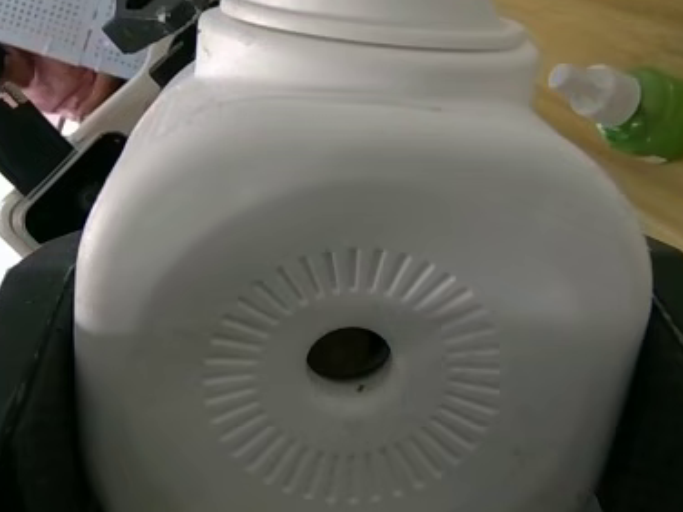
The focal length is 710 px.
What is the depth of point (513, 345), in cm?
6.8
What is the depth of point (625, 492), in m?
0.074
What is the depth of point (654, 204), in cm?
33.9
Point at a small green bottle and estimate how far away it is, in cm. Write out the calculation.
Pixel: (649, 111)
Edges: (613, 146), (638, 67)
Apparent span = sqrt((638 - 613)**2 + (146 - 67)**2) = 83 px
Actual span ~ 4.0 cm
Depth = focal length * actual span / apparent span = 710 * 4.0 / 83 = 34.2 cm
